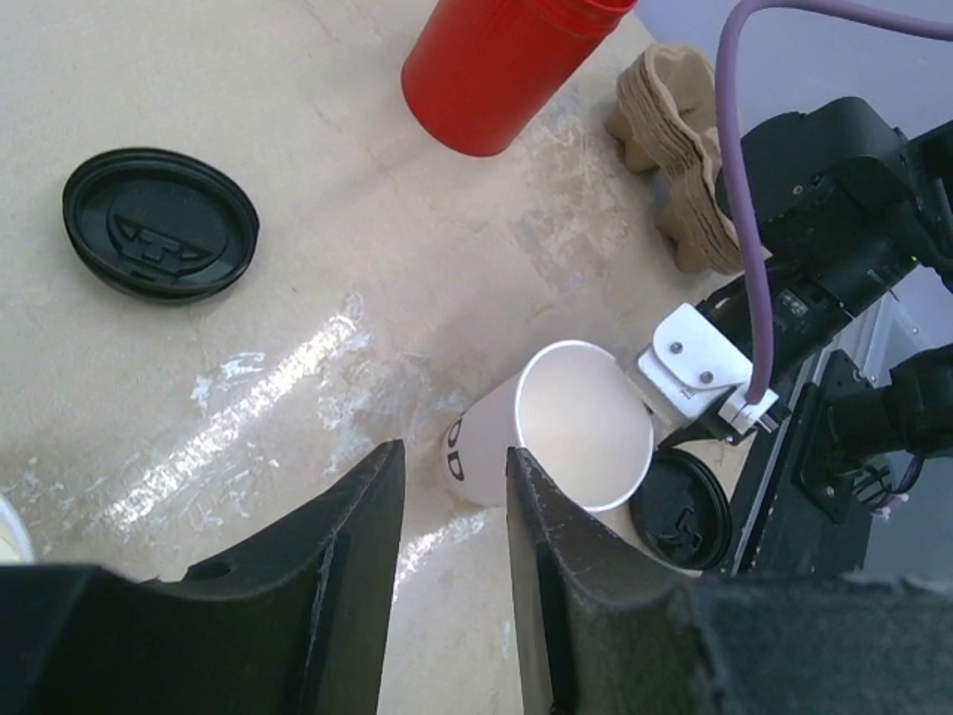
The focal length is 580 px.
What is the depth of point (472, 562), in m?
0.359
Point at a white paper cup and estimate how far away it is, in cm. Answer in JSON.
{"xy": [571, 408], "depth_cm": 35.2}
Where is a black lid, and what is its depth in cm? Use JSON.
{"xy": [160, 224], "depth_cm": 31.6}
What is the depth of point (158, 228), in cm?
31.4
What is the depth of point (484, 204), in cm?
45.6
